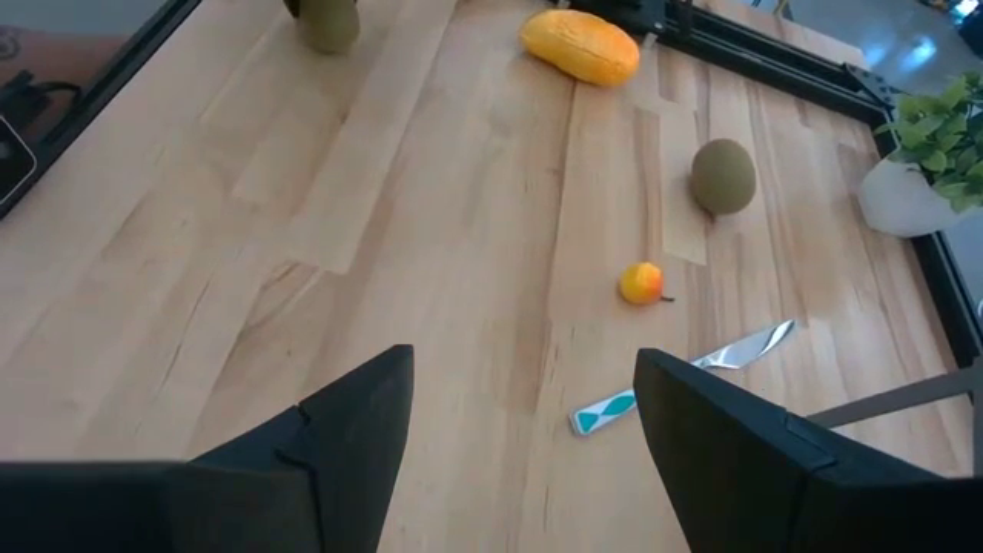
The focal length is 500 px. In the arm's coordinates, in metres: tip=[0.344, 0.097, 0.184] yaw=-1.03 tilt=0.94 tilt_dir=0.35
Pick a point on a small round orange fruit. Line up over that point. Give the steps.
Small round orange fruit: at (639, 284)
Going straight down, the gripper lands at: (417, 497)
Error right in the image ≈ 0.147 m
Error up in the image ≈ 0.146 m
Image right, in the arm's axes = (cos(yaw), sin(yaw)) = (cos(-1.03), sin(-1.03)) = (0.515, -0.857)
Image up, in the arm's axes = (-sin(yaw), cos(yaw)) = (0.857, 0.515)
Move = error right * image right + error up * image up = 0.147 * (0.515, -0.857) + 0.146 * (0.857, 0.515) = (0.201, -0.051) m
Goal = tip + move = (0.344, 0.097) + (0.201, -0.051) = (0.545, 0.046) m
Distance to move = sqrt(0.201^2 + (-0.051)^2) = 0.207 m
Lined up already (within 0.02 m)? 0.207 >= 0.02, so no
